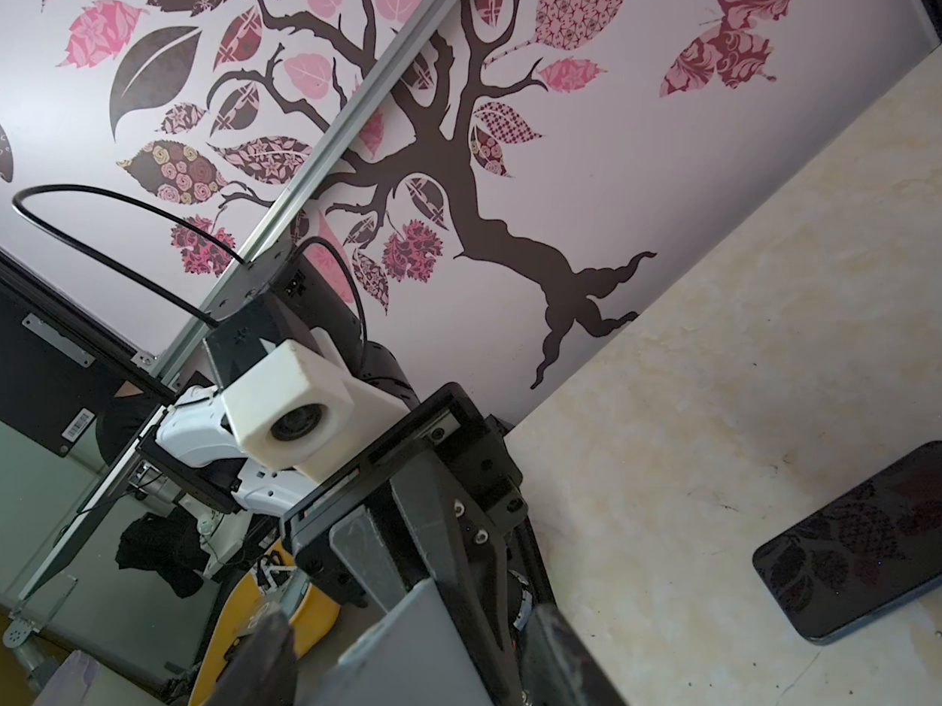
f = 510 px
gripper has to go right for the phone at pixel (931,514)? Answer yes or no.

yes

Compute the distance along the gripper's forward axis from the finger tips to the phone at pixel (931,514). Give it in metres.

0.176 m

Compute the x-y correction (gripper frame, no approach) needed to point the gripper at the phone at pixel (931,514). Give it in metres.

right by 0.333 m / down by 0.146 m

